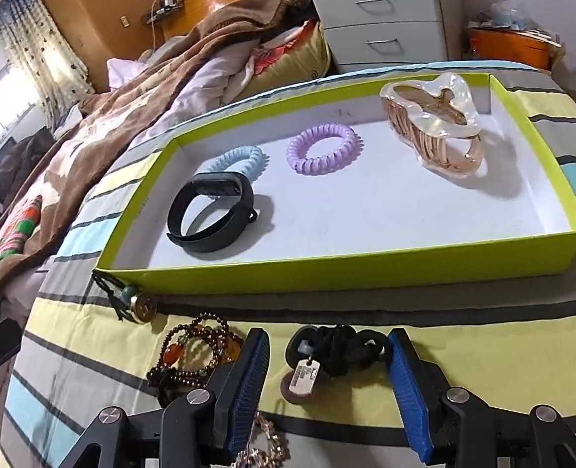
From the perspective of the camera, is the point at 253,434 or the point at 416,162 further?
the point at 416,162

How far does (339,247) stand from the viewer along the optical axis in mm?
158

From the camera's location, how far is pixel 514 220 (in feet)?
0.42

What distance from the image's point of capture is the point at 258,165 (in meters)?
0.23

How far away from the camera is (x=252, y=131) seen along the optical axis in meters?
0.25

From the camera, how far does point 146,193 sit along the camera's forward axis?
9.36 inches

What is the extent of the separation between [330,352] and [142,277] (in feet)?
0.38

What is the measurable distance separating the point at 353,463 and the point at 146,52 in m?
2.33

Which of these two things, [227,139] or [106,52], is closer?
[227,139]

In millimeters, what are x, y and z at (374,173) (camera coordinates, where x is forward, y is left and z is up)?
(182, -52, 38)

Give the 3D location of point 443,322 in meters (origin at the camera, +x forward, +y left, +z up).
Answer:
(0.114, -0.065, -0.037)

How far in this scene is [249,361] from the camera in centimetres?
9.2

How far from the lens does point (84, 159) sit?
0.68 m

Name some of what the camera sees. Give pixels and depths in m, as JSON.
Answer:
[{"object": "lime-green tray", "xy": [337, 269], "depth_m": 0.124}, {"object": "striped tablecloth", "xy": [553, 364], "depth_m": 0.080}]

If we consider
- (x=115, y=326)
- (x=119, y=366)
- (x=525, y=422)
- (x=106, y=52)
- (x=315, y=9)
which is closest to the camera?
(x=525, y=422)

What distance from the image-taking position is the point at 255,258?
17.4 centimetres

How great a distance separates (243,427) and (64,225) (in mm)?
642
